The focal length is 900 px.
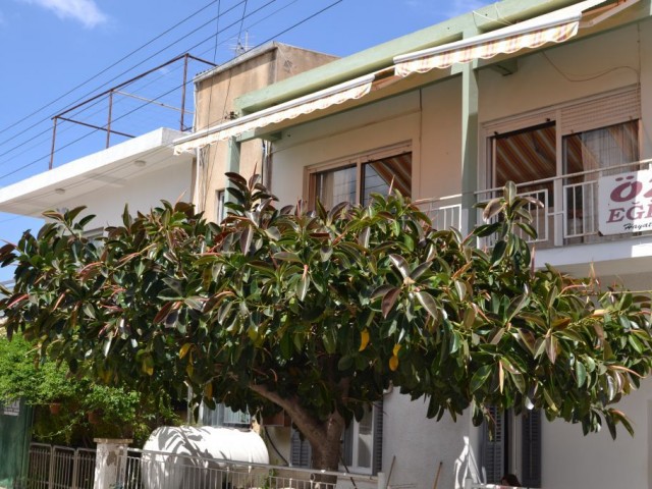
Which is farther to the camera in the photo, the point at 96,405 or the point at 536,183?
the point at 96,405

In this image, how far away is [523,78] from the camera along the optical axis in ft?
42.8

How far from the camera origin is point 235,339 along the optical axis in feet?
25.4

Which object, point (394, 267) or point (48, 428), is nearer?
point (394, 267)

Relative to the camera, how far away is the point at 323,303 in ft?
23.8

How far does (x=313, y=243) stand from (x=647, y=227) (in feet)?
15.3

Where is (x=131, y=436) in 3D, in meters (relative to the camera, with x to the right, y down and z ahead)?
(-3.26, 3.23, 15.07)

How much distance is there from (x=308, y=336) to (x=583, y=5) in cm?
584

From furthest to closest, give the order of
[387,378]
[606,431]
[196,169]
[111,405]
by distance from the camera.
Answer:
[196,169], [111,405], [606,431], [387,378]

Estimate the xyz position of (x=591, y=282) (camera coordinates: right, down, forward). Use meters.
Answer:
(2.53, 0.36, 8.56)

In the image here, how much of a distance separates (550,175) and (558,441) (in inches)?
147

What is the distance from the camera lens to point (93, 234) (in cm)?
2109

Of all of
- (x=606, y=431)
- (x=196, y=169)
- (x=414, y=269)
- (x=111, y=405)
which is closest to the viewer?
(x=414, y=269)

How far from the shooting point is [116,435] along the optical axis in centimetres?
1520

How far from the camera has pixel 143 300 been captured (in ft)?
27.1

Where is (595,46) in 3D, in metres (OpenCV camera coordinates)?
(3.67, -2.70, 12.21)

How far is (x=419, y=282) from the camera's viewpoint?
23.3ft

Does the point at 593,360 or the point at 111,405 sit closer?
the point at 593,360

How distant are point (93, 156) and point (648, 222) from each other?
12884 mm

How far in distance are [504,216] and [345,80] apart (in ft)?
23.2

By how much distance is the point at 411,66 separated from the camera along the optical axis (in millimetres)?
11711

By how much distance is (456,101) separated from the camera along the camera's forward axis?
13.8m

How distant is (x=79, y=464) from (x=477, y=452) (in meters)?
6.50
